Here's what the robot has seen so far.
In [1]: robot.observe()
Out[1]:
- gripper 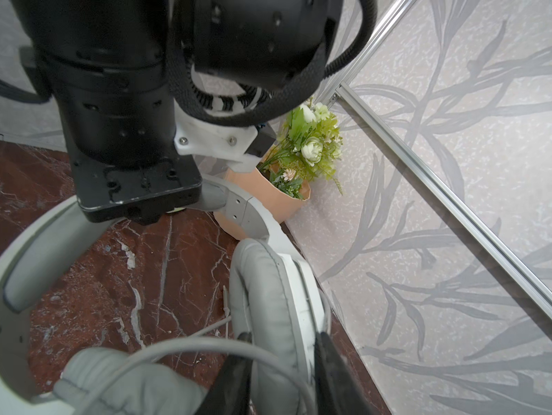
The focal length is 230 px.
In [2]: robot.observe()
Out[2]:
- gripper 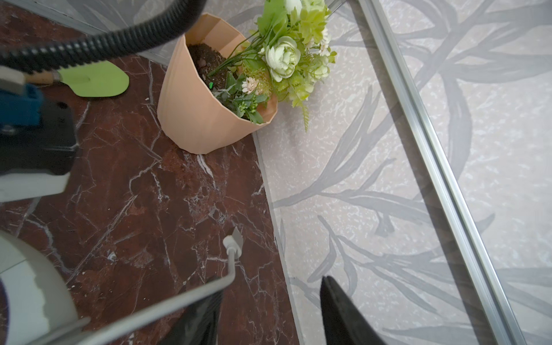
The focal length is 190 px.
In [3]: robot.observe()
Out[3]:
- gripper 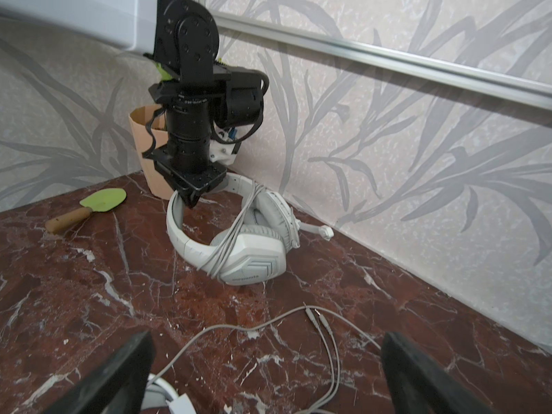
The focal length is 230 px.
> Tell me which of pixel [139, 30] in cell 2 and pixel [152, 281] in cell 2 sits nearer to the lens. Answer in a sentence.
Measured from the camera, the closer of pixel [139, 30] in cell 2 and pixel [152, 281] in cell 2 is pixel [139, 30] in cell 2.
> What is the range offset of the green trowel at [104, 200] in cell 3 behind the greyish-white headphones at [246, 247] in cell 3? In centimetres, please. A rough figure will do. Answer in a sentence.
The range offset of the green trowel at [104, 200] in cell 3 beyond the greyish-white headphones at [246, 247] in cell 3 is 23 cm.
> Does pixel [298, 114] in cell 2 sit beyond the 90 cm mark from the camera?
No
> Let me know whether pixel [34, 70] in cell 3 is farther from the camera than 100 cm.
No
